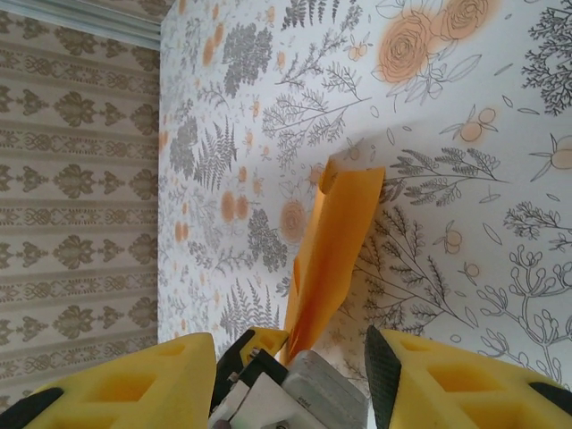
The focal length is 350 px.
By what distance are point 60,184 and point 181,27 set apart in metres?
0.377

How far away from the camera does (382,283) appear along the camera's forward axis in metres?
0.244

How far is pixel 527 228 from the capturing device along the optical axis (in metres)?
0.169

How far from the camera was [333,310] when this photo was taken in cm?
26.4

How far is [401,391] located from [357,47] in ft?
0.828

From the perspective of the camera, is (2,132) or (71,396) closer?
(71,396)

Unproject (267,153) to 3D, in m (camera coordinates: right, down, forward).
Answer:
(-0.022, -0.065, 0.372)

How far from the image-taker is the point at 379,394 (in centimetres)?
8.8

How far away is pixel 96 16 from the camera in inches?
25.79

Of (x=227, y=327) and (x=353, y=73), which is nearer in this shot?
(x=353, y=73)

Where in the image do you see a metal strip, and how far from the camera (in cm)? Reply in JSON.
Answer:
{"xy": [80, 20], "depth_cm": 65.2}

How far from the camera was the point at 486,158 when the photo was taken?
18.5cm

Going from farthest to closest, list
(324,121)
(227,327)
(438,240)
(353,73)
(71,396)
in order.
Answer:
(227,327) > (324,121) > (353,73) > (438,240) > (71,396)

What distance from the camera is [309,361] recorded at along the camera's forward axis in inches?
6.38

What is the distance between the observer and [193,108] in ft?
1.847

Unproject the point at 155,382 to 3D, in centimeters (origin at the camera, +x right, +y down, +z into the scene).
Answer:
(-2.6, 3.2, 6.7)

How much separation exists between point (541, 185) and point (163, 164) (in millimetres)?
673

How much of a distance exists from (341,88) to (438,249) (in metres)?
0.147
